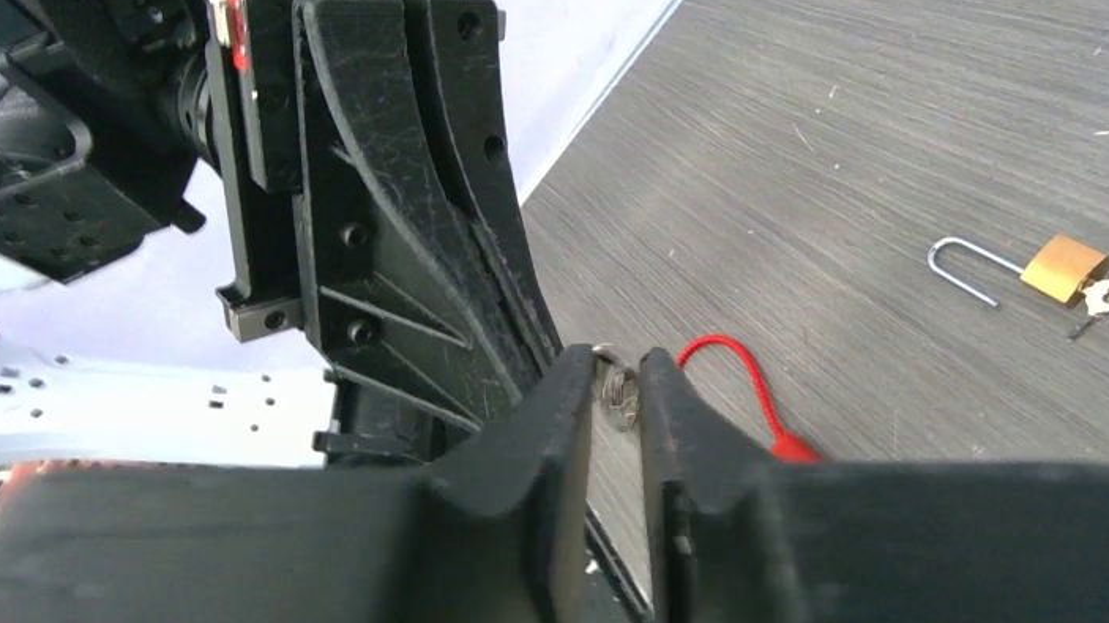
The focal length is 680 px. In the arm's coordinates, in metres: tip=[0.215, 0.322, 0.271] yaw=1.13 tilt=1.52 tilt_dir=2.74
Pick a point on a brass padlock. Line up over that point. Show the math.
Brass padlock: pixel (1065, 270)
Going straight down, the gripper lands at: (965, 575)
Error right in the picture: about 0.087 m
Error up in the picture: about 0.124 m
Picture right, in the arm's axes = (cos(yaw), sin(yaw)) = (cos(1.13), sin(1.13)) = (0.427, 0.904)
Picture up, in the arm's axes = (-sin(yaw), cos(yaw)) = (-0.904, 0.427)
Move = error right * picture right + error up * picture up = 0.087 * (0.427, 0.904) + 0.124 * (-0.904, 0.427) = (-0.075, 0.132) m
New position = tip + move = (0.215, 0.322) + (-0.075, 0.132) = (0.140, 0.454) m
Distance to move = sqrt((-0.075)^2 + 0.132^2) = 0.152 m
Already lined up (within 0.02 m)? 0.152 >= 0.02, so no
